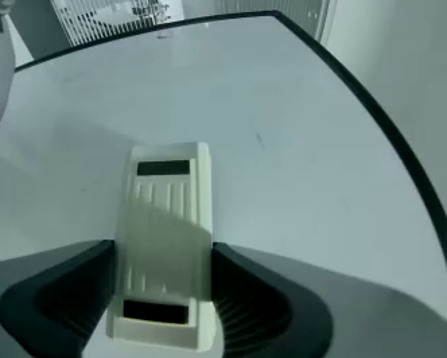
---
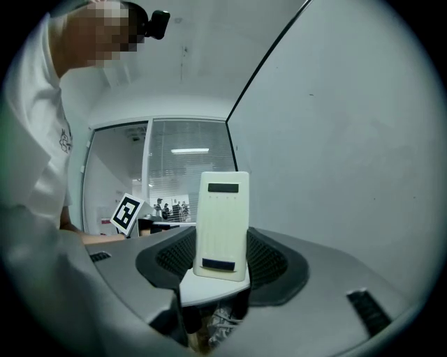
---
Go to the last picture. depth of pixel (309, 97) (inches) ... 7
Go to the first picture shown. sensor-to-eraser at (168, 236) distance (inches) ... 4
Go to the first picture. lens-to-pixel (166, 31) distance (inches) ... 10
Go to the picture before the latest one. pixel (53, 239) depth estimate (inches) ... 5
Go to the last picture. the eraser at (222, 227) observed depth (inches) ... 4
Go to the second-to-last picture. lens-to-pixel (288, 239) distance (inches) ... 5
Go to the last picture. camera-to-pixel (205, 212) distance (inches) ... 4
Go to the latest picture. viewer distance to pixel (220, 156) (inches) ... 50
